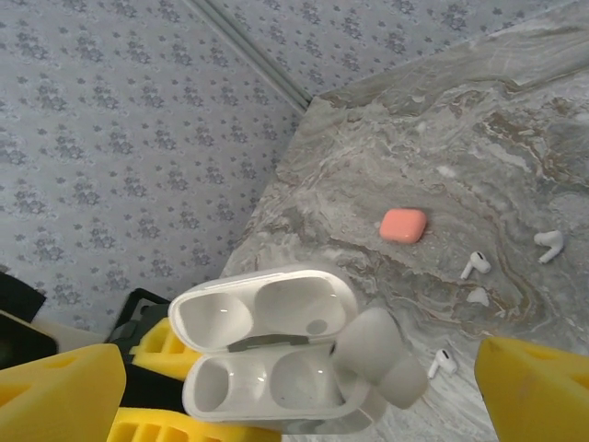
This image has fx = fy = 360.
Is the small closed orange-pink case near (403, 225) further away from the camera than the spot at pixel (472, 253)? yes
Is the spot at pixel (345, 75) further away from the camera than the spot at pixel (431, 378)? yes
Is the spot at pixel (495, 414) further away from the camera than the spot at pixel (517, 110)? no
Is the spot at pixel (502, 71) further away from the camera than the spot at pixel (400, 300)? yes
